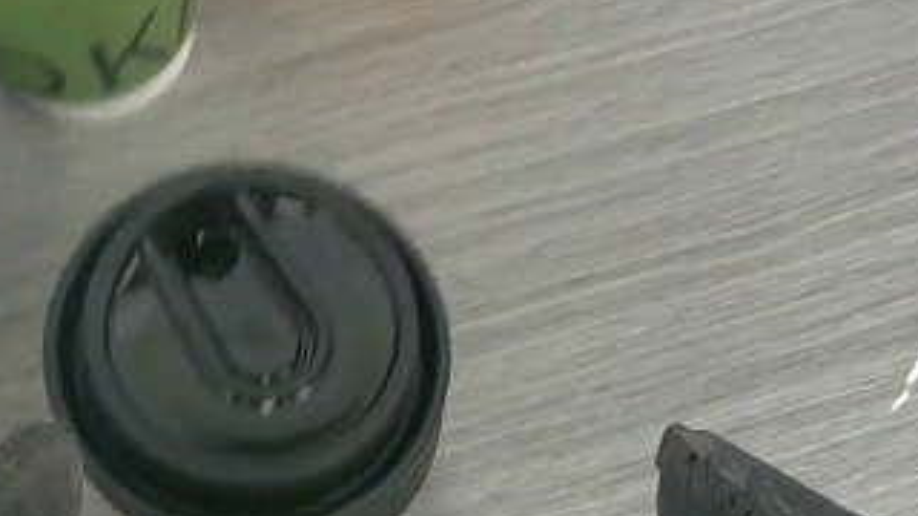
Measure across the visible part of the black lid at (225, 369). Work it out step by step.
True span ~ 8.6 cm
Edges: (47, 369), (448, 369)
Apparent span = 448 - 47 = 401 px
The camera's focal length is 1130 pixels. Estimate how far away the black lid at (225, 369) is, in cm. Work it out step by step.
Distance from the camera = focal length * true span / apparent span = 1130 * 8.6 / 401 = 24.2 cm
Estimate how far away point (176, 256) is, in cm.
24.3
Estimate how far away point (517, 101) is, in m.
0.333
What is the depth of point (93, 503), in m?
0.293
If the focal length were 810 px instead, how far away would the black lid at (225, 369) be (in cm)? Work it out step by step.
Distance from the camera = focal length * true span / apparent span = 810 * 8.6 / 401 = 17.4 cm
